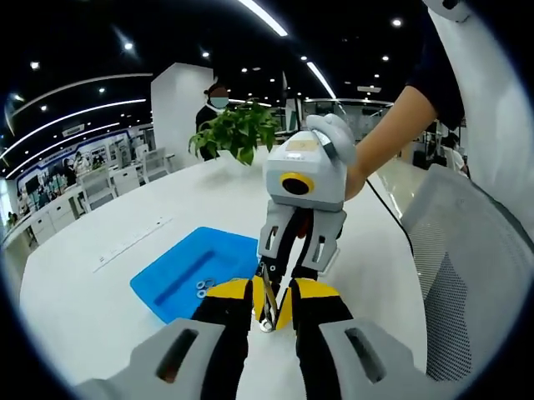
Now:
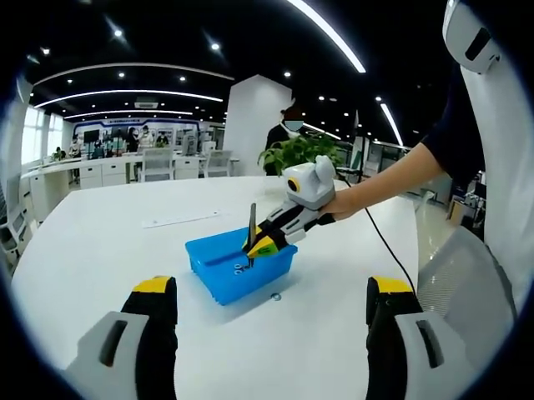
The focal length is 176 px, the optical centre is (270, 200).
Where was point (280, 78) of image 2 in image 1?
[199, 60]
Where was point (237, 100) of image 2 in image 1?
[159, 95]
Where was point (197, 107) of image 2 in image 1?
[122, 115]
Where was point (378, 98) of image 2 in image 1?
[303, 58]
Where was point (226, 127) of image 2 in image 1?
[154, 126]
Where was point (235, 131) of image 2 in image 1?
[163, 126]
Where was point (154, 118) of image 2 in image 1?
[85, 141]
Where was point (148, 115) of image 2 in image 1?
[78, 140]
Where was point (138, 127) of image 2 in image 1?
[72, 156]
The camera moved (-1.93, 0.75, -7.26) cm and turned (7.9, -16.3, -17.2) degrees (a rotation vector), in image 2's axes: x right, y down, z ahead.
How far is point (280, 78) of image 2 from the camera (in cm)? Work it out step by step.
In image 1: (199, 60)
Lens distortion: too large to triangulate
Depth ≈ 327.2 cm
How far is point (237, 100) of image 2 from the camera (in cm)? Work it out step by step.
In image 1: (159, 95)
Lens distortion: too large to triangulate
Depth ≈ 342.4 cm
